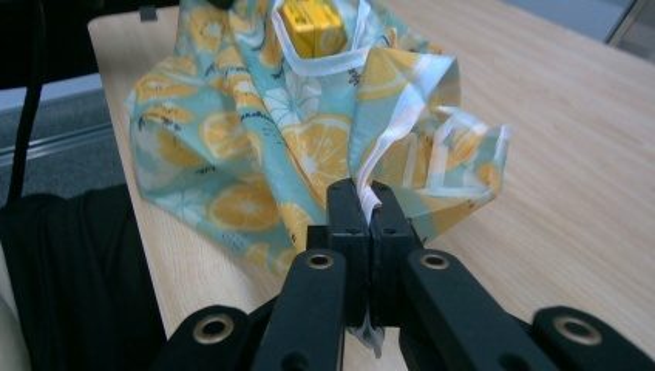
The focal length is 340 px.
Depth ordering question: point x=407, y=292 in front of the yellow box seen at x=314, y=25 relative to the camera? Return a boolean.
True
Compute the norm of the vector from the yellow box seen at x=314, y=25 to point x=319, y=291.
16.6 centimeters
Checking: how far is point x=167, y=249 from my camera right now?
20.7 centimeters
Nearer to camera: point x=319, y=291, or point x=113, y=194?
Point x=319, y=291
Let me know the depth of point x=343, y=262.
7.0 centimeters
Would point x=175, y=197 be more than 10 centimeters from the camera in this shot? Return a boolean.
True
What's the depth of point x=634, y=231 in this frame?
23.5 centimeters
